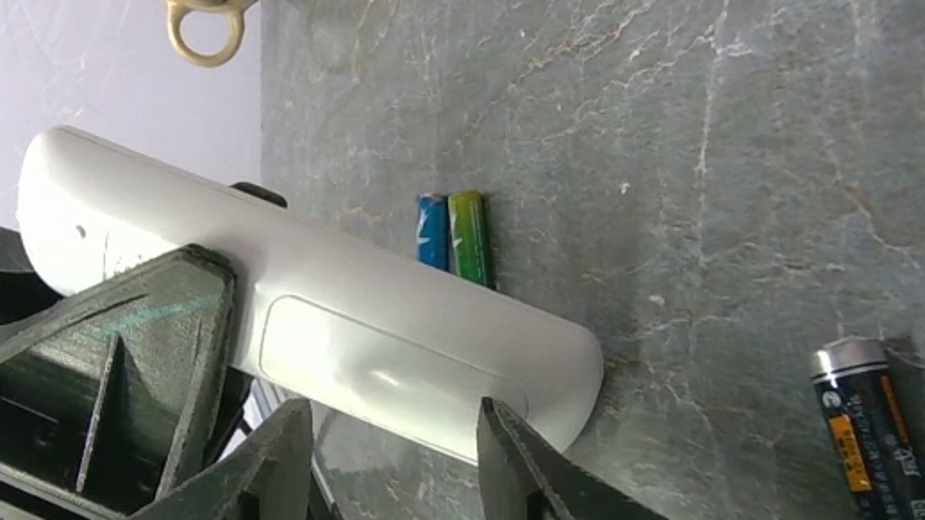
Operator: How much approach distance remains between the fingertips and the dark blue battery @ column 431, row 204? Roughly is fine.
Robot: 10 cm
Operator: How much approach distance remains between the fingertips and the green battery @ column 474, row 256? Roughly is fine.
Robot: 7 cm
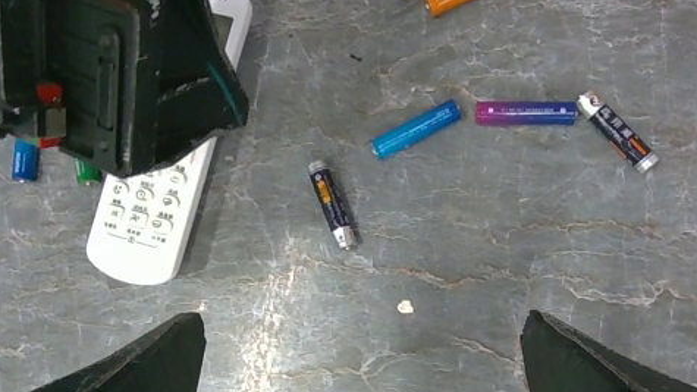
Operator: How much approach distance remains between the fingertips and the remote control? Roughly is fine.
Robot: 10 cm
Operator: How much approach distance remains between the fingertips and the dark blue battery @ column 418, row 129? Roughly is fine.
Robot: 13 cm
